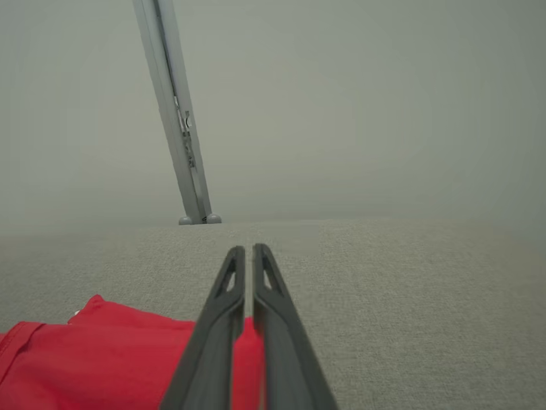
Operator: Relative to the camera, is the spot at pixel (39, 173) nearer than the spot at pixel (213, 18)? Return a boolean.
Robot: False
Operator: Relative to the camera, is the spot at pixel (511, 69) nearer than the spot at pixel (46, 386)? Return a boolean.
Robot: False
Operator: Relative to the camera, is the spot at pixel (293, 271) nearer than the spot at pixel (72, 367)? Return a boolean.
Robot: False
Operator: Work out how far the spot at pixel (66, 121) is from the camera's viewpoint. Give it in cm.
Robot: Roughly 64.4 cm.
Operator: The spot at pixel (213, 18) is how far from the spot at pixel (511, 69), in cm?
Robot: Roughly 56.6 cm.
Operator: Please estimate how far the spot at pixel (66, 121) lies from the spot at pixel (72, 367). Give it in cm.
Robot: Roughly 67.6 cm.
